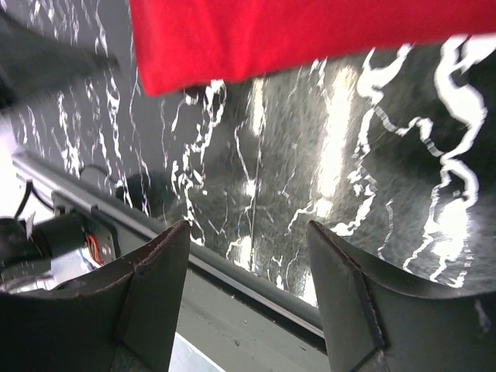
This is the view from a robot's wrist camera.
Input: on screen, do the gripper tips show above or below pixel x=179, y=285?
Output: Above
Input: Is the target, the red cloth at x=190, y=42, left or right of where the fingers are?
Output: Left
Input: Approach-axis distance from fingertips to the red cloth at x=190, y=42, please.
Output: ~0.150 m
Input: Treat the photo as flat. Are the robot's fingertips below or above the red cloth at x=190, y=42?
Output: Below
